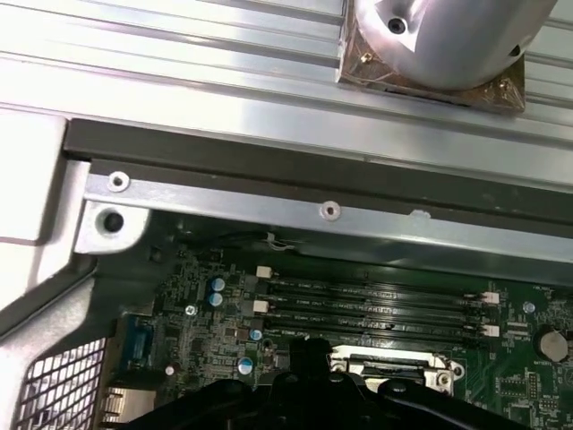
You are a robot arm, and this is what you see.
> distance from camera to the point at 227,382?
10.9 centimetres
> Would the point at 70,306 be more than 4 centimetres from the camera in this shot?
Yes
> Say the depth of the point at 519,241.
9.0 centimetres
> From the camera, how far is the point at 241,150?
8.5 centimetres
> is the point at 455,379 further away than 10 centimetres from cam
Yes
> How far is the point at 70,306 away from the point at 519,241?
11.6 centimetres
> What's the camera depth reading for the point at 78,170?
8.2 centimetres
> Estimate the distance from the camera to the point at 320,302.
22.8 centimetres
